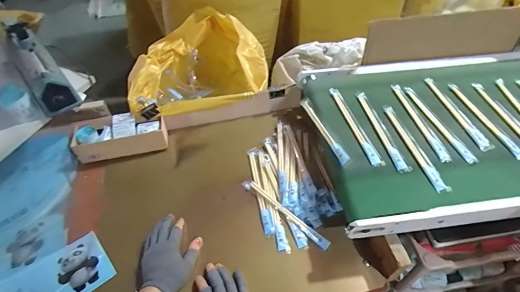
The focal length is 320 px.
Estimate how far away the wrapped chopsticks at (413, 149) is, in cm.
62.7
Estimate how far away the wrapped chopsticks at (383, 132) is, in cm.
65.8
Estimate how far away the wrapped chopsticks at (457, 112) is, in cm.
68.2
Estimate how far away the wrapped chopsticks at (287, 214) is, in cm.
66.0
